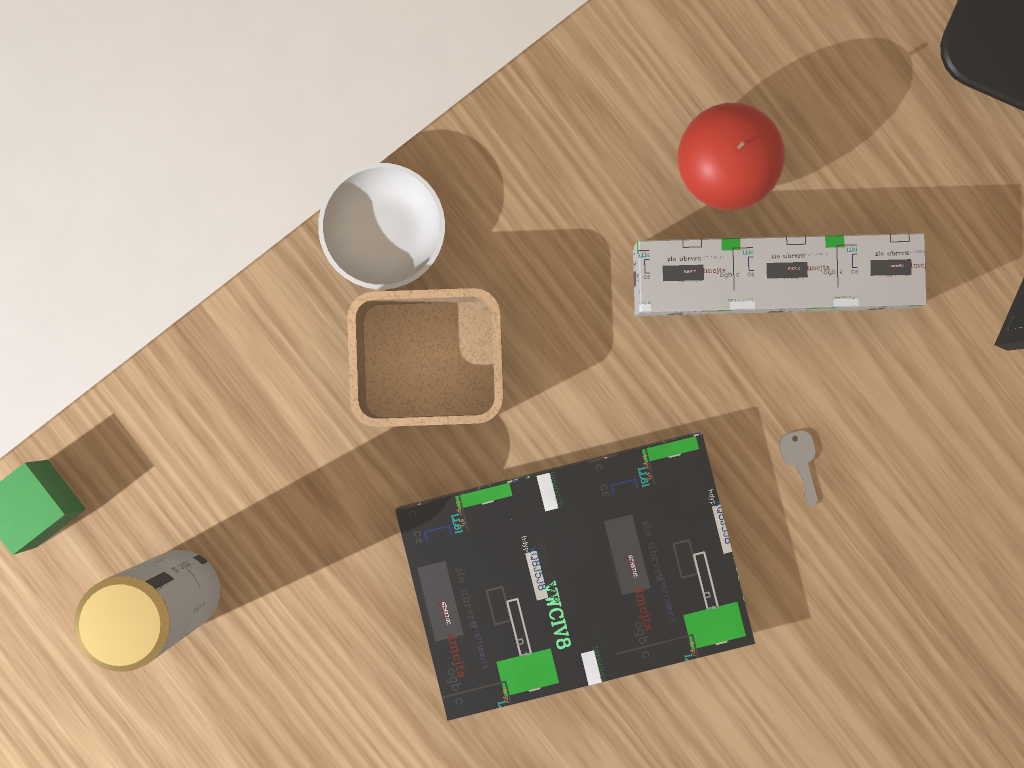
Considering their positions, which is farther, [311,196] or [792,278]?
[311,196]

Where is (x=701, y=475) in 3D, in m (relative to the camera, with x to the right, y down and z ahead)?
(0.121, 0.058, 0.827)

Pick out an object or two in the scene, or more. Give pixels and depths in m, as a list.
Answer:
- tray (425, 357): 0.849 m
- bowl (381, 226): 0.849 m

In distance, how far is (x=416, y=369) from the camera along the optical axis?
84.8 cm

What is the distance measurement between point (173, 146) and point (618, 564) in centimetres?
107.4

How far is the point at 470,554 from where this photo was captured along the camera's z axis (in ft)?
2.71

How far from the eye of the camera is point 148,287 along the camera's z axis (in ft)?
5.49

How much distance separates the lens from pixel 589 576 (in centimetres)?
82.6

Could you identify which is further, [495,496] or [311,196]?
[311,196]

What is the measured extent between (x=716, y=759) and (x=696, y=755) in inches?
0.53

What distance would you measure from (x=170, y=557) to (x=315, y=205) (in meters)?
0.93

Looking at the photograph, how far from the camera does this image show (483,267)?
2.796ft

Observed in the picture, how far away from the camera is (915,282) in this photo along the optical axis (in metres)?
0.81

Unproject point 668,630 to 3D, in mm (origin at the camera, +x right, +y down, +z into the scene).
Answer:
(100, 157, 826)

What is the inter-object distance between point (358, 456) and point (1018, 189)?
1.535 feet

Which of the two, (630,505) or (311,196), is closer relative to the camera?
(630,505)

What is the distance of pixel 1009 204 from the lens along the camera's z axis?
2.798ft

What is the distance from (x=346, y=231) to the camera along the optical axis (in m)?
0.85
